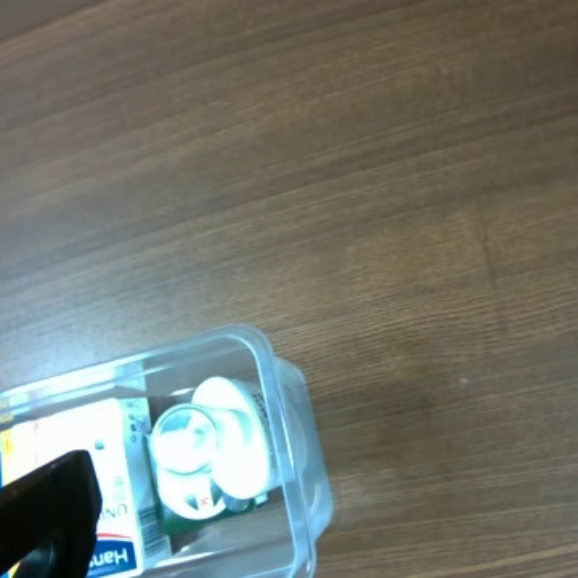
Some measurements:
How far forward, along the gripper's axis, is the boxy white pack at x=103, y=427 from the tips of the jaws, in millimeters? 185 mm
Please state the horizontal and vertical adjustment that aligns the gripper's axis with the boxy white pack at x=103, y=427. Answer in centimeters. left by 16.2 cm, then down by 14.3 cm
